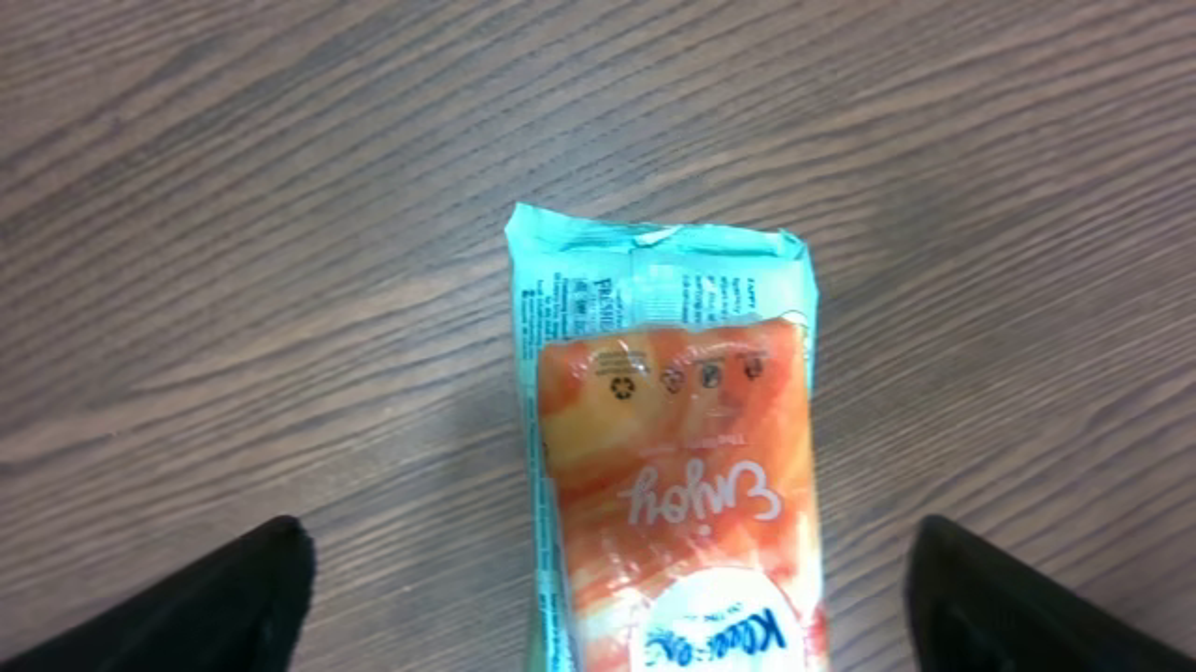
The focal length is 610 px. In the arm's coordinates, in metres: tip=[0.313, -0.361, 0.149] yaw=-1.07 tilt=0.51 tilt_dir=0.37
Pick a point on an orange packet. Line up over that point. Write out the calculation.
Orange packet: at (675, 404)
Going straight down, the gripper lands at: (587, 519)
Error right in the image ≈ 0.016 m
Error up in the image ≈ 0.022 m
Image right, in the arm's axes = (cos(yaw), sin(yaw)) = (cos(-1.07), sin(-1.07)) = (0.480, -0.877)
Image up, in the arm's axes = (-sin(yaw), cos(yaw)) = (0.877, 0.480)
Move = error right * image right + error up * image up = 0.016 * (0.480, -0.877) + 0.022 * (0.877, 0.480) = (0.027, -0.003) m
Target = tip + move = (0.313, -0.361) + (0.027, -0.003) = (0.340, -0.364) m
Distance to move = sqrt(0.027^2 + (-0.003)^2) = 0.027 m
Lined up to begin with (within 0.02 m)? 0.027 >= 0.02, so no
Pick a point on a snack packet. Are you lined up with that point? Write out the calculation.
Snack packet: at (612, 279)
Going straight down, the gripper lands at: (587, 519)
Error right in the image ≈ 0.007 m
Error up in the image ≈ 0.050 m
Image right, in the arm's axes = (cos(yaw), sin(yaw)) = (cos(-1.07), sin(-1.07)) = (0.480, -0.877)
Image up, in the arm's axes = (-sin(yaw), cos(yaw)) = (0.877, 0.480)
Move = error right * image right + error up * image up = 0.007 * (0.480, -0.877) + 0.050 * (0.877, 0.480) = (0.047, 0.018) m
Target = tip + move = (0.313, -0.361) + (0.047, 0.018) = (0.360, -0.343) m
Distance to move = sqrt(0.047^2 + 0.018^2) = 0.050 m
Lined up (within 0.02 m)? 0.050 >= 0.02, so no
